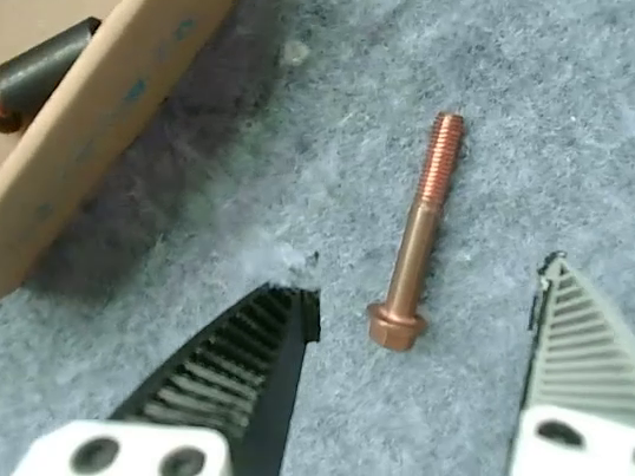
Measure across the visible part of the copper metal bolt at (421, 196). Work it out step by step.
Physical size ~ 7.3 cm
Opposite edges: (390, 348), (438, 114)
Apparent size = sqrt((438 - 390)**2 + (348 - 114)**2) = 239 px
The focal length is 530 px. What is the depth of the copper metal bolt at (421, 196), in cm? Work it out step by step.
Depth = focal length * physical size / apparent size = 530 * 7.3 / 239 = 16.2 cm
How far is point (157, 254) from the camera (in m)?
0.18
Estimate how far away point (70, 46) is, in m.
0.15
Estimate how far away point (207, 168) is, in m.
0.18
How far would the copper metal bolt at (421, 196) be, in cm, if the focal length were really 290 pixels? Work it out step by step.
Depth = focal length * physical size / apparent size = 290 * 7.3 / 239 = 8.9 cm
